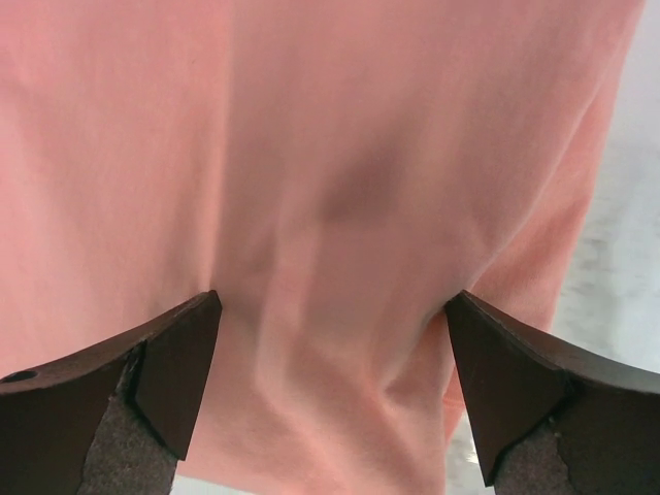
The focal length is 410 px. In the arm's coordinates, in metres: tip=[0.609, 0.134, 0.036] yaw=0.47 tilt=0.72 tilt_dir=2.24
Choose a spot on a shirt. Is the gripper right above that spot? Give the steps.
Shirt: pixel (330, 156)
Going straight down, the gripper lands at: (331, 299)
Error right in the image ~ 0.001 m
Error up in the image ~ 0.051 m
Image right, in the arm's axes = (cos(yaw), sin(yaw)) = (cos(0.47), sin(0.47)) = (0.892, 0.453)
Image up, in the arm's axes = (-sin(yaw), cos(yaw)) = (-0.453, 0.892)
Move = error right * image right + error up * image up = 0.001 * (0.892, 0.453) + 0.051 * (-0.453, 0.892) = (-0.022, 0.046) m
Goal = tip + move = (0.609, 0.134) + (-0.022, 0.046) = (0.587, 0.180) m
Length of the move = sqrt((-0.022)**2 + 0.046**2) = 0.051 m
Lined up (within 0.02 m)? 0.051 >= 0.02, so no
